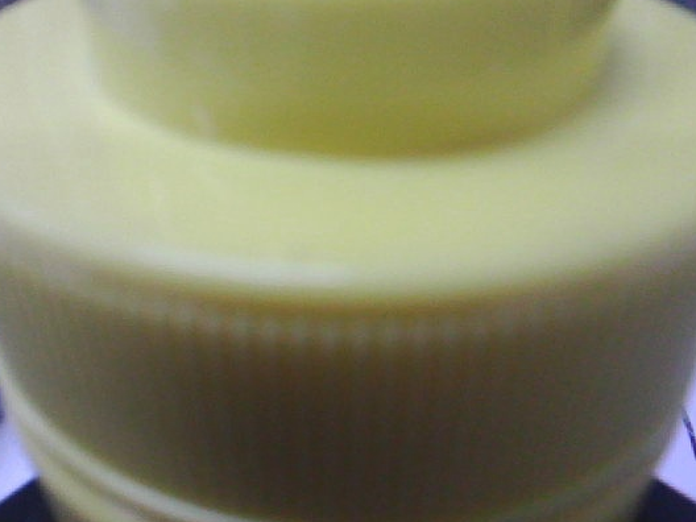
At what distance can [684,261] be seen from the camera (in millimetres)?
78

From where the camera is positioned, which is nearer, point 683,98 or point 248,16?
point 248,16

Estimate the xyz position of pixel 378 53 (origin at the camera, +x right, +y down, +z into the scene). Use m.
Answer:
(0.003, -0.020, 0.063)

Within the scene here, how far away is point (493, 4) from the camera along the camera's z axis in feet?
0.229

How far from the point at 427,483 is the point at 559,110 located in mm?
44

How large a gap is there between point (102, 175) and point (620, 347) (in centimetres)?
5.5

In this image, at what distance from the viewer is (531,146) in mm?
68

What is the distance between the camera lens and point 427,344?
0.157ft

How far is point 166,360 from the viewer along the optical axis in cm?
4.8

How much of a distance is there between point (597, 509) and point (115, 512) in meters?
0.053

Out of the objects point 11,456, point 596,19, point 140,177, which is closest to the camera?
point 140,177

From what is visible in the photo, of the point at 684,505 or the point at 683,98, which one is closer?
the point at 684,505

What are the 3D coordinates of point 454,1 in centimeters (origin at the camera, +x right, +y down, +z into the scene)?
(1.1, -2.6, 6.7)

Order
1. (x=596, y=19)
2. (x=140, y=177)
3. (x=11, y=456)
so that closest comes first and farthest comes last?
(x=140, y=177)
(x=596, y=19)
(x=11, y=456)

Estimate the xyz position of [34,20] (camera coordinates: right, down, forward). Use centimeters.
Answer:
(-4.6, -3.5, 9.4)

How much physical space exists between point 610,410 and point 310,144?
43 mm

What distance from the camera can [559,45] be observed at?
0.076 m

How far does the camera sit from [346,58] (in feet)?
0.206

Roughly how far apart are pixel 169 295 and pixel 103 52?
0.041m

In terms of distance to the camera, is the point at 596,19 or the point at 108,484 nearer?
the point at 108,484

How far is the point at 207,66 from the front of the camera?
2.59 inches

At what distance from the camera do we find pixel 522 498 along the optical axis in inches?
3.03

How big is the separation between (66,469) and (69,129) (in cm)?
3.4
